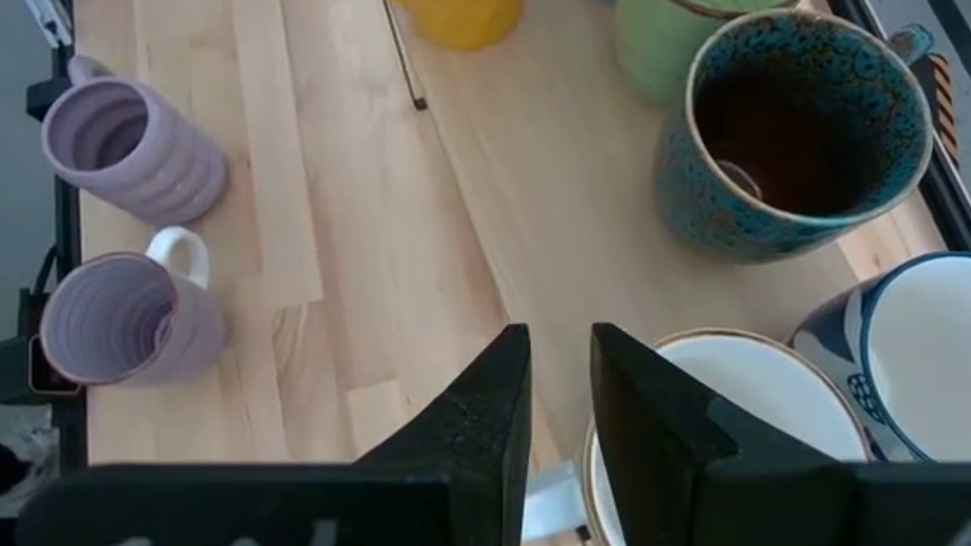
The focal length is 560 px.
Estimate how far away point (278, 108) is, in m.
0.513
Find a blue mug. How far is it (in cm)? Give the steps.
Pixel: (753, 207)
Opposite edges: (666, 121), (928, 158)
Span in pixels = sqrt((928 - 666)**2 + (158 - 121)**2) = 265 px
True span ~ 10.3 cm
Depth = focal length * true span / span in pixels = 560 * 10.3 / 265 = 21.8 cm
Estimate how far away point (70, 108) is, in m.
0.400
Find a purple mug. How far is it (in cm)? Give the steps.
Pixel: (122, 129)
Opposite edges: (107, 200), (161, 97)
Span in pixels = sqrt((161 - 107)**2 + (200 - 97)**2) = 116 px
True span ~ 8.6 cm
Depth = focal length * true span / span in pixels = 560 * 8.6 / 116 = 41.5 cm
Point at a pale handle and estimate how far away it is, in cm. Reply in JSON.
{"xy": [553, 505], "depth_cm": 18.8}
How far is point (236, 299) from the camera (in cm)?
46.2
